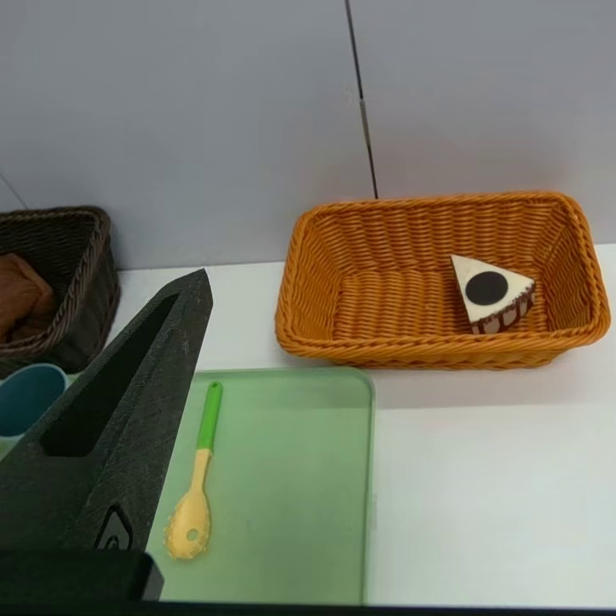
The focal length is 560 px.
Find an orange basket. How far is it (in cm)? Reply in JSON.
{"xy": [369, 346], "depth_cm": 48.3}
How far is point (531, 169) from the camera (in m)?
0.567
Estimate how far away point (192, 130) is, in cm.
54.6
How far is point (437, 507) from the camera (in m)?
0.473
